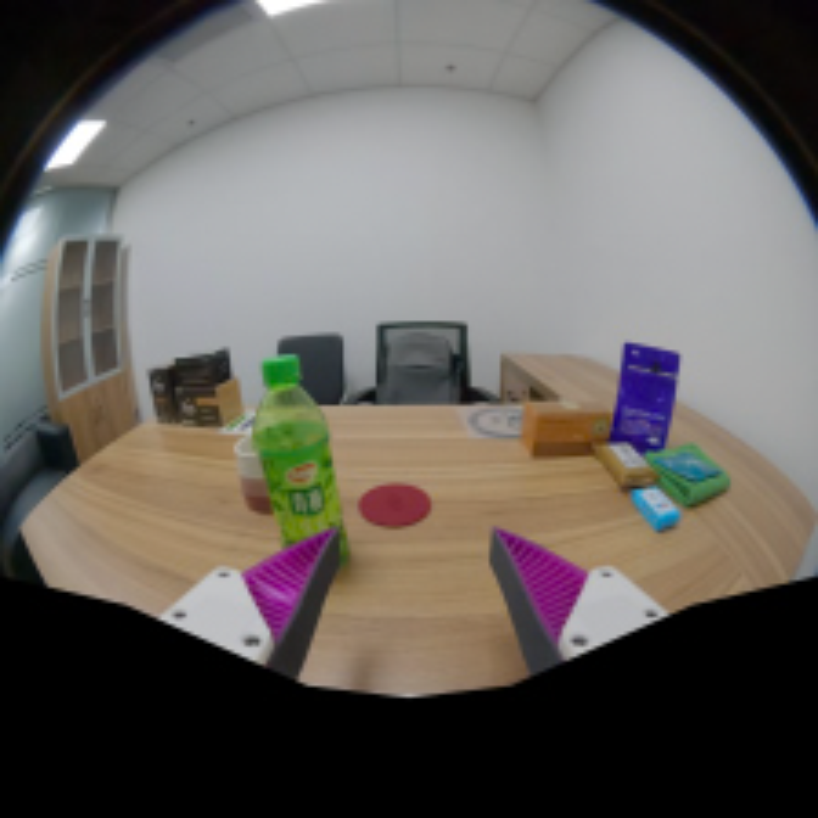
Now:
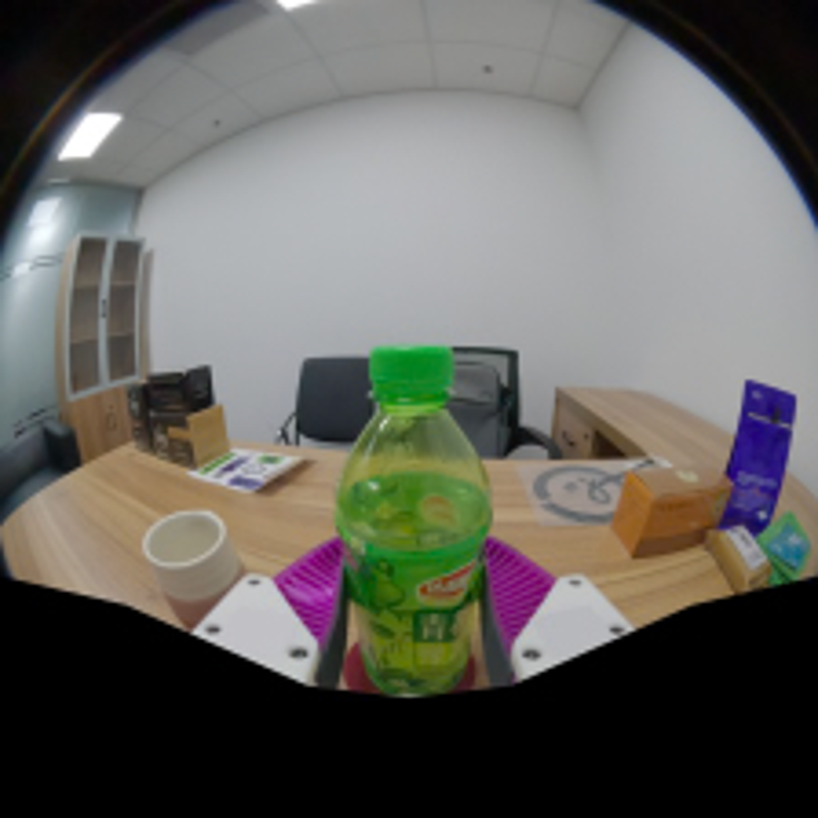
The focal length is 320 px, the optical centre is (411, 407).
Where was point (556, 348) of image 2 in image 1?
[503, 320]
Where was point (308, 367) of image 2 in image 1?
[283, 344]
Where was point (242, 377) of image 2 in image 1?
hidden
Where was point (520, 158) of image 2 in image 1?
[474, 150]
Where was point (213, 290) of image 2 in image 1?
[191, 280]
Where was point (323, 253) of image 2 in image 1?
[293, 242]
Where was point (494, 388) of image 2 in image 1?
[447, 356]
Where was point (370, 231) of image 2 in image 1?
[335, 221]
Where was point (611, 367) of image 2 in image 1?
[555, 335]
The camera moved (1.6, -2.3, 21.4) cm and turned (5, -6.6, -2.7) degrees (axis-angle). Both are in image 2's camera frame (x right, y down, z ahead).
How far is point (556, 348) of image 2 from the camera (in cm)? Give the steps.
Same point in image 1: (503, 320)
Lens distortion: too large to triangulate
Depth by eye: about 142.3 cm
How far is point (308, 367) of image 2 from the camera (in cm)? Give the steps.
Same point in image 1: (283, 344)
Lens distortion: too large to triangulate
Depth by eye: about 141.8 cm
